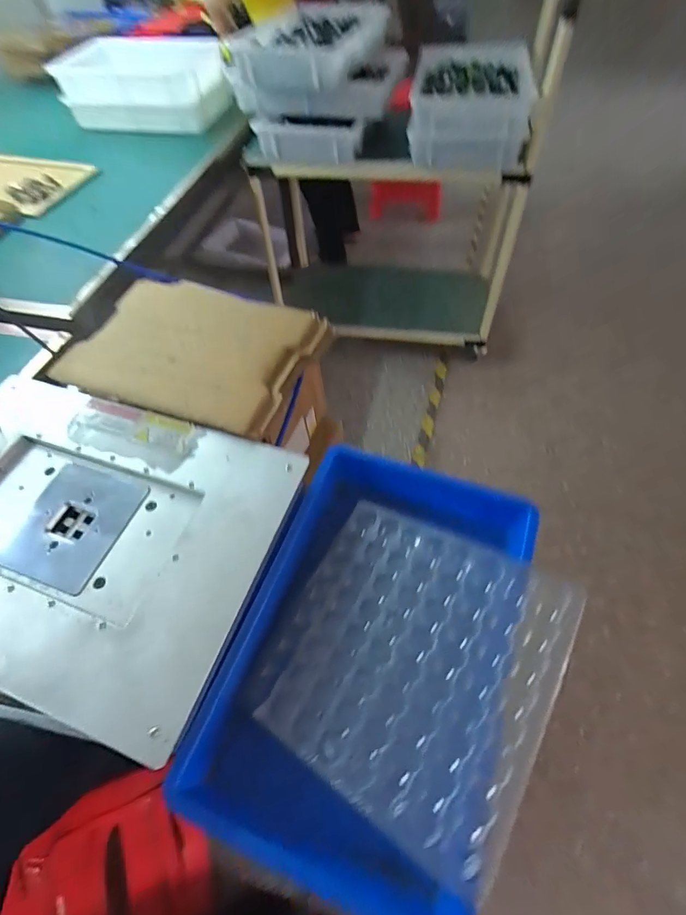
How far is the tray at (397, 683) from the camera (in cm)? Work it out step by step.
Edges: (485, 544), (356, 814)
True size ≈ 32.9 cm
Apparent size = √((485 − 356)² + (814 − 544)²) = 299 px
Focal length ≈ 420 px
Distance = focal length × true size ÷ apparent size = 420 × 32.9 ÷ 299 = 46.2 cm
